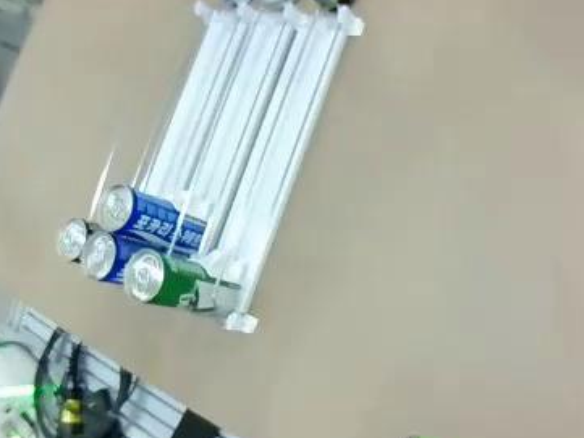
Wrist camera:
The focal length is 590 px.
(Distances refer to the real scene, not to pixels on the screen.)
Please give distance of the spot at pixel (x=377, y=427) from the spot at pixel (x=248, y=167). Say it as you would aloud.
Three hundred twenty-eight millimetres.
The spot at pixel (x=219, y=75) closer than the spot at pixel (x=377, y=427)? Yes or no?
No.
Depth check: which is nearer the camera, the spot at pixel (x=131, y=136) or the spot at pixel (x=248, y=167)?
The spot at pixel (x=248, y=167).
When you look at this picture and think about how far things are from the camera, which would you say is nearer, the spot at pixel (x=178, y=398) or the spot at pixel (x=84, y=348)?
The spot at pixel (x=178, y=398).
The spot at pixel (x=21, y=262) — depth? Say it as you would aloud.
Eight hundred eighty-four millimetres.
